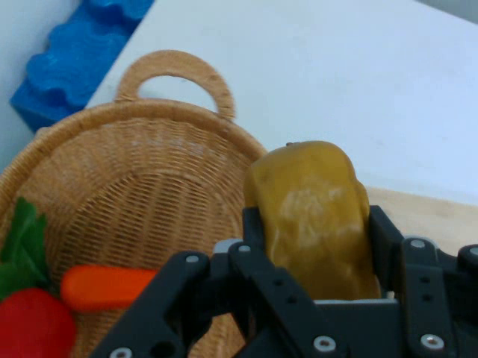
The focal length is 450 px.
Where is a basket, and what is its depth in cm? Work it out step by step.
Pixel: (135, 179)
Opposite edges: (47, 256), (233, 115)
Apparent span = √((233 − 47)² + (256 − 115)²) = 233 px
Actual span ≈ 21.9 cm
Distance = focal length × actual span ÷ apparent span = 450 × 21.9 ÷ 233 = 42.3 cm
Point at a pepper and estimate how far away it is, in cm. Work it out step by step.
Pixel: (308, 193)
Opposite edges: (264, 229), (367, 216)
Apparent span = √((367 − 264)² + (229 − 216)²) = 104 px
Actual span ≈ 4.2 cm
Distance = focal length × actual span ÷ apparent span = 450 × 4.2 ÷ 104 = 18.2 cm
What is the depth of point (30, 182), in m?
0.410
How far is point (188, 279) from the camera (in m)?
0.130
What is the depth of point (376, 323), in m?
0.110
